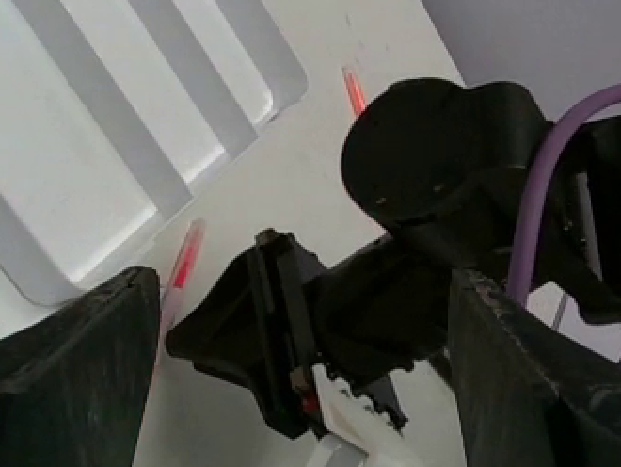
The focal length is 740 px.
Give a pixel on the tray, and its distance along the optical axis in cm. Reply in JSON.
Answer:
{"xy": [115, 25], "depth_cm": 45.4}

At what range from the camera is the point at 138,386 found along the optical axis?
0.445 ft

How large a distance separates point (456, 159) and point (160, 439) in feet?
0.804

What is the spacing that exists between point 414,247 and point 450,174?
4.0 centimetres

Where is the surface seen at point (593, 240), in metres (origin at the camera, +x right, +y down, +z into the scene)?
(0.109, 0.002, 0.283)

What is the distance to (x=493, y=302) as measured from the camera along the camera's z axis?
0.119 metres

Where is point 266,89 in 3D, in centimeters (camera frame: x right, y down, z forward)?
(-3.3, -10.8, 55.1)

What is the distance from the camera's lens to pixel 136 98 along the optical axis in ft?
1.475

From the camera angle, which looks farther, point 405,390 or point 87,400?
point 405,390

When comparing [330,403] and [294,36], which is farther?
[294,36]

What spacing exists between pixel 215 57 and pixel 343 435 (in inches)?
12.55

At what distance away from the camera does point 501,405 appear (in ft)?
0.335

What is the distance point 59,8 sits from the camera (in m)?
0.393

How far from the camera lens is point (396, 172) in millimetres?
258

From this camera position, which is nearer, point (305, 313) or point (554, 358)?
point (554, 358)

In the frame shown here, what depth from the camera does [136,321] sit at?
0.436 feet

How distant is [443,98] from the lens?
258 mm
